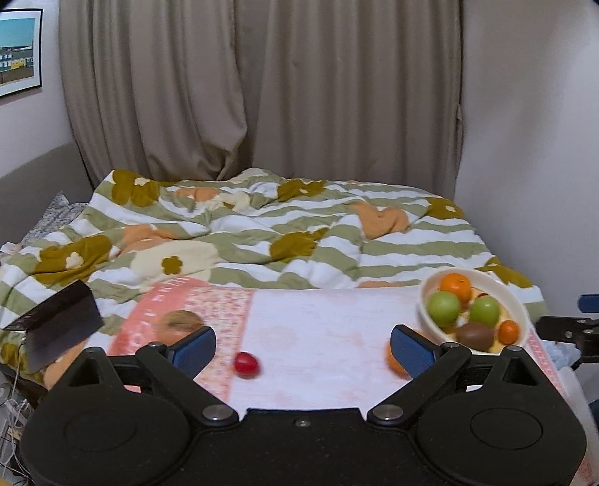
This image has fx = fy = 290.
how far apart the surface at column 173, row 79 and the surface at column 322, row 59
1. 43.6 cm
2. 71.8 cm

2.

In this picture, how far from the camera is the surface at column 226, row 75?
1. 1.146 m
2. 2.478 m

1.

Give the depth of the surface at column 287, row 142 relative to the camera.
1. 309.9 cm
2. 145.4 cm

2.

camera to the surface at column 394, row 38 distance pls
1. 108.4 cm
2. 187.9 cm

1.

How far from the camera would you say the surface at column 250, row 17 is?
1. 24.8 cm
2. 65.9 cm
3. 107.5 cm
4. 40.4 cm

3.

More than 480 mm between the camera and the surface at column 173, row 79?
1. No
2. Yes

2.

